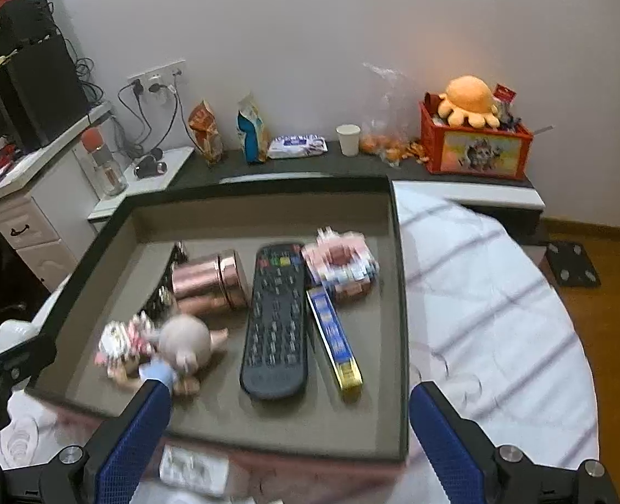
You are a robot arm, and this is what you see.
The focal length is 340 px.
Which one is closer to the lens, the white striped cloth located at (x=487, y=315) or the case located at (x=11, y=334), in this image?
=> the case
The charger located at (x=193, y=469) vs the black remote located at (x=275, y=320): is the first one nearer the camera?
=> yes
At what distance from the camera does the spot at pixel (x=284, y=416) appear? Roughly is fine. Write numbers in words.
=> two hundred two millimetres
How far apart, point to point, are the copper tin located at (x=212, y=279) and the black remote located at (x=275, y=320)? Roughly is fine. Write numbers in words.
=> fifty-six millimetres
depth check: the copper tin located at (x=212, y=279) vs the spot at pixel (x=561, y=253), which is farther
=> the spot at pixel (x=561, y=253)
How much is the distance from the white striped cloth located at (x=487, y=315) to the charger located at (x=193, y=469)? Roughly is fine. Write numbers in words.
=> two hundred thirty-three millimetres
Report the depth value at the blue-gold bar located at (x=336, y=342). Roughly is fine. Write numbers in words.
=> two hundred fifteen millimetres
